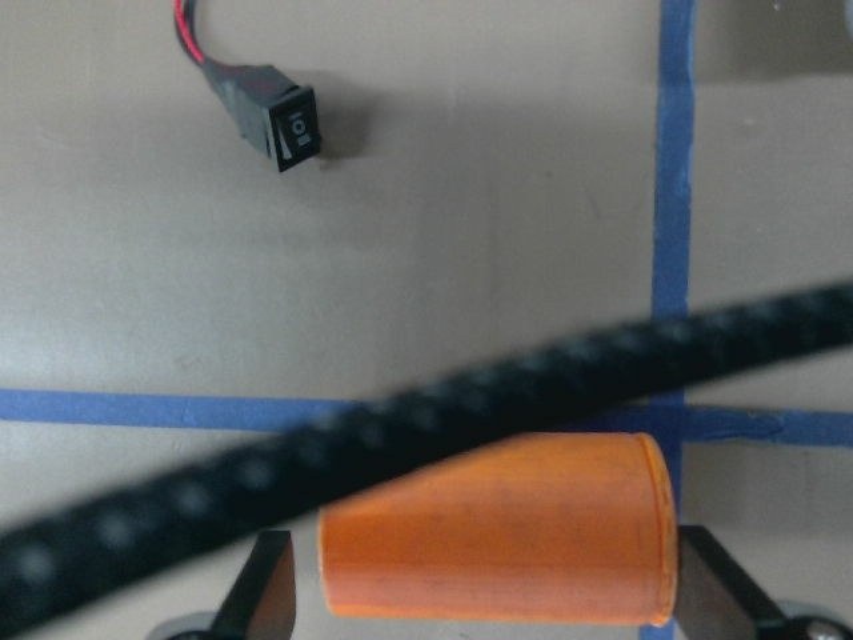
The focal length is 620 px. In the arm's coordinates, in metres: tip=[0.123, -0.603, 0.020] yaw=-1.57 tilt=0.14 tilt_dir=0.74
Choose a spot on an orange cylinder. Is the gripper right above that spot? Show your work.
Orange cylinder: at (495, 528)
Where the gripper would land: (478, 544)
Gap right in the picture ≈ 0.005 m
Gap up in the picture ≈ 0.010 m
Picture right, in the arm's axes = (cos(yaw), sin(yaw)) = (cos(-1.57), sin(-1.57)) = (0.001, -1.000)
Picture up, in the arm's axes = (-sin(yaw), cos(yaw)) = (1.000, 0.001)
Move = gap right × picture right + gap up × picture up = 0.005 × (0.001, -1.000) + 0.010 × (1.000, 0.001) = (0.010, -0.005) m
Goal = tip + move = (0.123, -0.603) + (0.010, -0.005) = (0.133, -0.608) m
Distance to move = √(0.010² + (-0.005)²) = 0.011 m
Lined up (within 0.02 m)? 0.011 < 0.02, so yes
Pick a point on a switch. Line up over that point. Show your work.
Switch: at (287, 126)
Where the gripper would land: (478, 544)
Gap right in the picture ≈ -0.048 m
Gap up in the picture ≈ 0.110 m
Picture right, in the arm's axes = (cos(yaw), sin(yaw)) = (cos(-1.57), sin(-1.57)) = (0.001, -1.000)
Picture up, in the arm's axes = (-sin(yaw), cos(yaw)) = (1.000, 0.001)
Move = gap right × picture right + gap up × picture up = -0.048 × (0.001, -1.000) + 0.110 × (1.000, 0.001) = (0.110, 0.048) m
Goal = tip + move = (0.123, -0.603) + (0.110, 0.048) = (0.233, -0.555) m
Distance to move = √(0.110² + 0.048²) = 0.120 m
Lined up before the move (within 0.02 m)? 0.120 ≥ 0.02, so no
